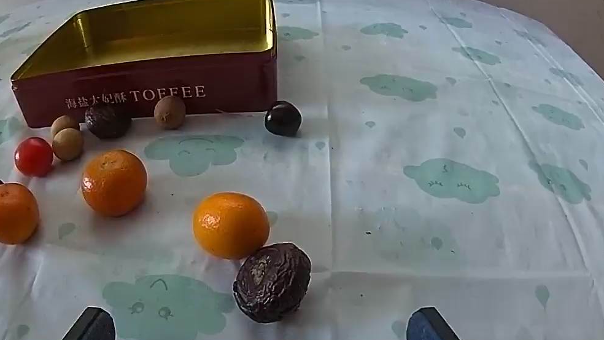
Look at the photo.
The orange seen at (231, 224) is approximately 3.8 cm in width.
